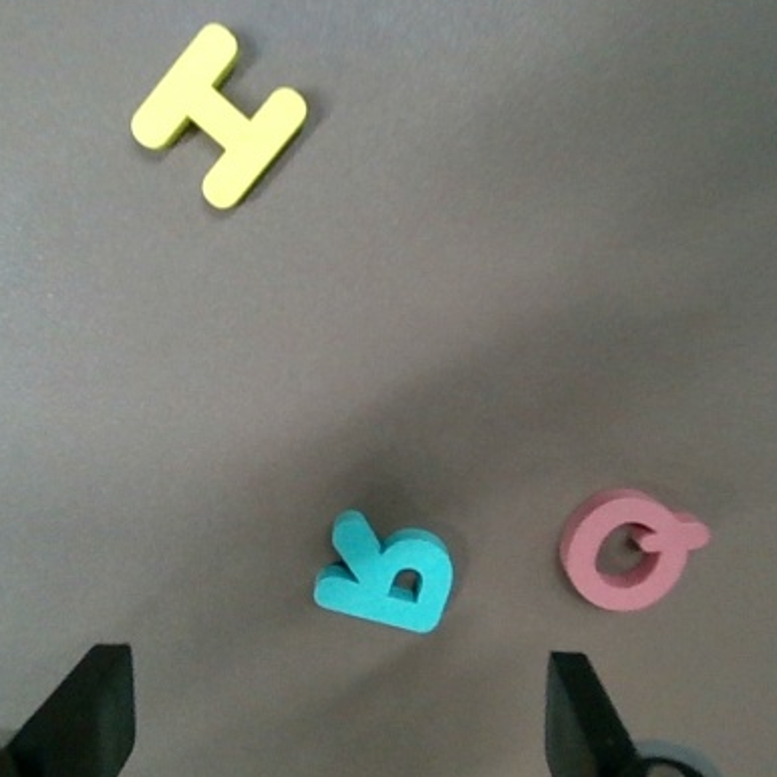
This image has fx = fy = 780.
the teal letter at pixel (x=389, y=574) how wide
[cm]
The estimated width of the teal letter at pixel (x=389, y=574) is 3.0 centimeters.

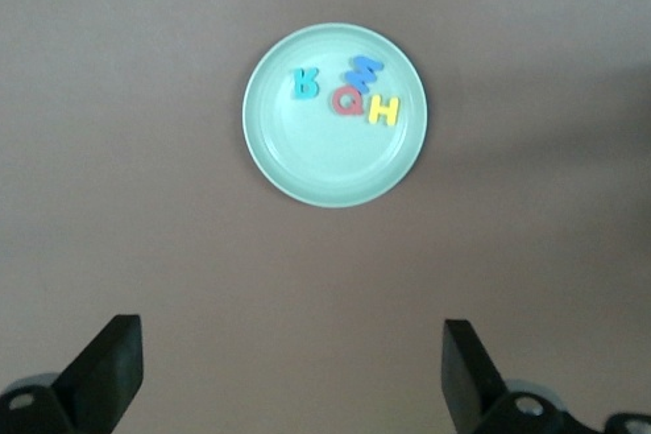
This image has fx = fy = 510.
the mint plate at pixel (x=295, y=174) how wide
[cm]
The estimated width of the mint plate at pixel (x=295, y=174) is 20.1 centimeters.

